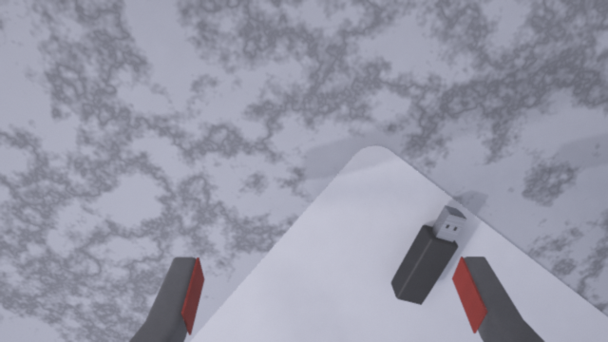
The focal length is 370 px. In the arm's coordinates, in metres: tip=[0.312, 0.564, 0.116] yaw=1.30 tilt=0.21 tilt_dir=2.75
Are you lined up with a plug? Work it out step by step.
Plug: pixel (427, 256)
Going straight down, the gripper lands at: (320, 208)
Offset right in the image ≈ 0.043 m
Offset up in the image ≈ -0.017 m
Image right, in the arm's axes = (cos(yaw), sin(yaw)) = (cos(1.30), sin(1.30)) = (0.267, 0.964)
Image up, in the arm's axes = (-sin(yaw), cos(yaw)) = (-0.964, 0.267)
Move = offset right × image right + offset up × image up = 0.043 × (0.267, 0.964) + (-0.017) × (-0.964, 0.267) = (0.028, 0.037) m
New position = tip + move = (0.312, 0.564) + (0.028, 0.037) = (0.340, 0.601) m
Length of the move = √(0.028² + 0.037²) = 0.046 m
Lined up (within 0.02 m)? 0.046 ≥ 0.02, so no
